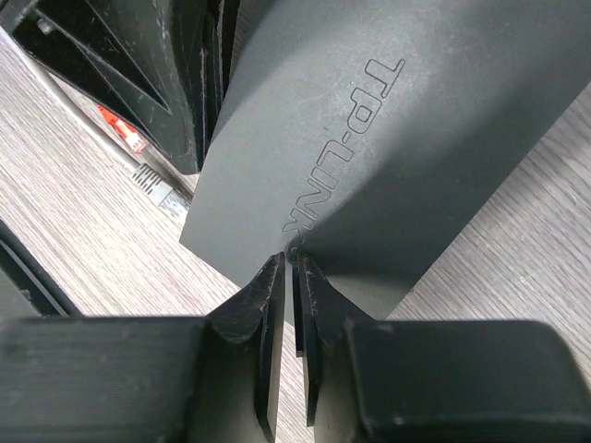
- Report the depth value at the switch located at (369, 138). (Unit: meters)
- 0.126 meters.
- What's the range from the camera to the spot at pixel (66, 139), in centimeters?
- I'd say 22.4 centimeters.
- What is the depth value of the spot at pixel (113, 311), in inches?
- Depth: 9.9 inches.
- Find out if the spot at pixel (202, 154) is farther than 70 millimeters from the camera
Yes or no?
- Yes
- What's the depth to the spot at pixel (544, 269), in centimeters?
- Roughly 14.4 centimeters.
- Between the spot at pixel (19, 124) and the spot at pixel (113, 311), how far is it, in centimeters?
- It's about 13.9 centimeters.
